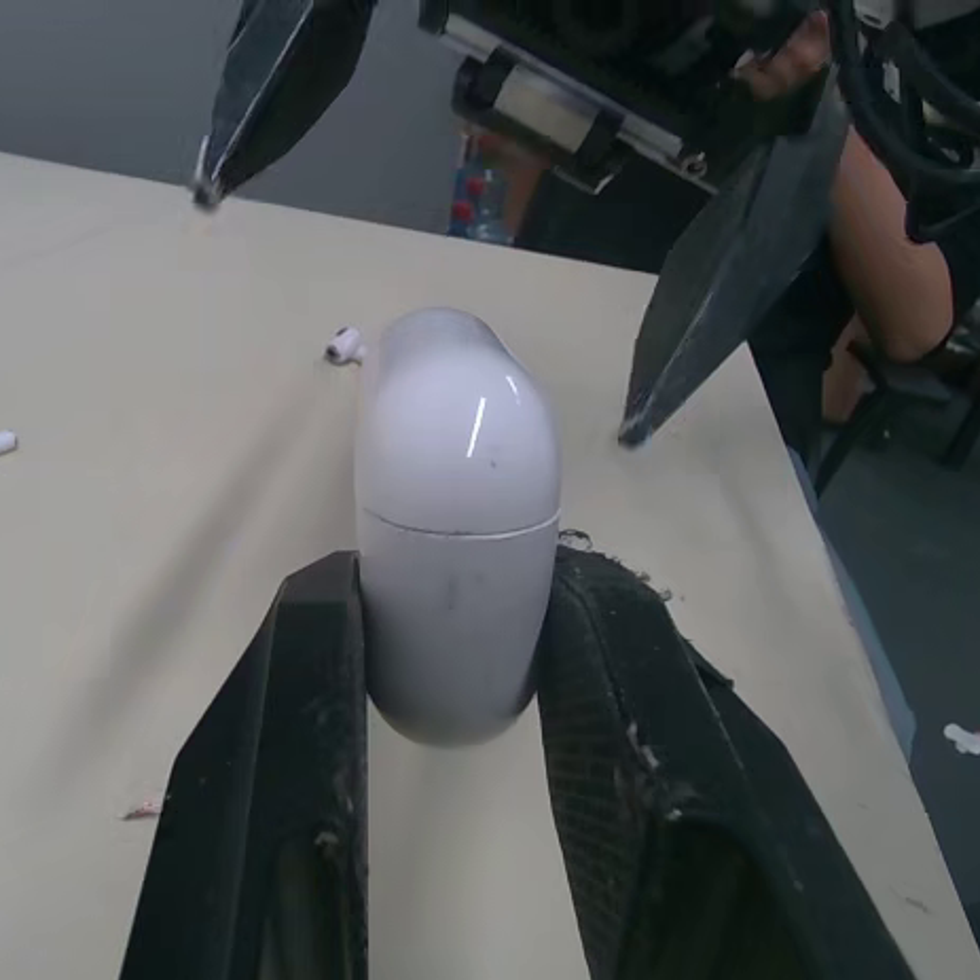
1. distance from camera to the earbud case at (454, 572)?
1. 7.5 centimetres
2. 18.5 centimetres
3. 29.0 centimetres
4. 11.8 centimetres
1
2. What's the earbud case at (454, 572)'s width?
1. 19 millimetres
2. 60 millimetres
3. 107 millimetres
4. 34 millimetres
1
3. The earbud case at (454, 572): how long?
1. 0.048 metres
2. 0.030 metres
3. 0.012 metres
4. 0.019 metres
1
